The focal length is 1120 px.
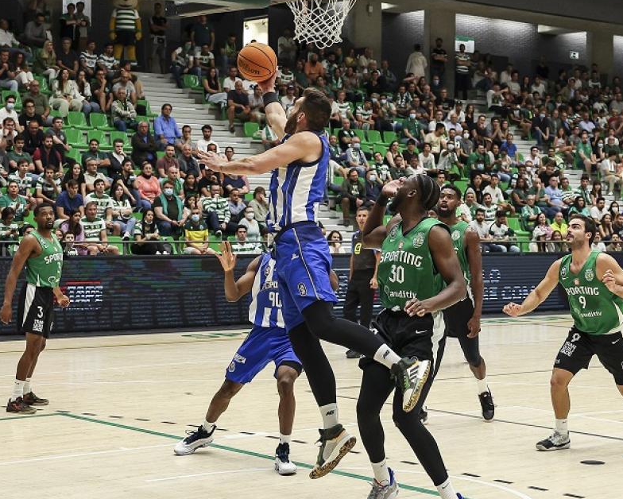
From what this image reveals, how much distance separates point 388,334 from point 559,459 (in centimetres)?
264

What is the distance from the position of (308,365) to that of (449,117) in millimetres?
21702

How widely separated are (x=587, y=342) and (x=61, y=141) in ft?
40.4

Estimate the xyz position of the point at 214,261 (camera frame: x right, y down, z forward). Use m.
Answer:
(-1.58, 0.19, 18.17)

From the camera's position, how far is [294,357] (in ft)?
26.3

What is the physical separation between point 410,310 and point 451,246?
1.63ft

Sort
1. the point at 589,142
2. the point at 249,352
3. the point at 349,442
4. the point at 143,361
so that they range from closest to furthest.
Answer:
the point at 349,442
the point at 249,352
the point at 143,361
the point at 589,142

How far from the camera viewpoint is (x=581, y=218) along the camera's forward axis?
29.2ft

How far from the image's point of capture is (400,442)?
29.1ft

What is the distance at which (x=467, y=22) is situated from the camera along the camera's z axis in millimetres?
35399

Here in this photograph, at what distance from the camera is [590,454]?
338 inches

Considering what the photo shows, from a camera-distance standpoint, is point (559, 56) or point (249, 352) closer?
point (249, 352)

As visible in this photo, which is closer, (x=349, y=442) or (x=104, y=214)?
(x=349, y=442)

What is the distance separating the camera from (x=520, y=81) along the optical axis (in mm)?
35358

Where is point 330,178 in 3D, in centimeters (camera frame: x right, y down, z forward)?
(38, -144, 2269)

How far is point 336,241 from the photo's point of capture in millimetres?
19248

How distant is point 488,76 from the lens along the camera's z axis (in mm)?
32232

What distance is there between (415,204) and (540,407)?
5.16 metres

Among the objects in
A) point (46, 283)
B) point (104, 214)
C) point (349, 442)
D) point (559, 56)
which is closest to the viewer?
point (349, 442)

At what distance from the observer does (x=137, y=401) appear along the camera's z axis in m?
11.0

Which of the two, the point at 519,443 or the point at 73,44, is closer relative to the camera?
the point at 519,443

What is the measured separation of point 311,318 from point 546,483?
2198 millimetres

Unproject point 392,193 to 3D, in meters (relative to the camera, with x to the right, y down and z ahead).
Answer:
(0.47, -0.32, 6.49)
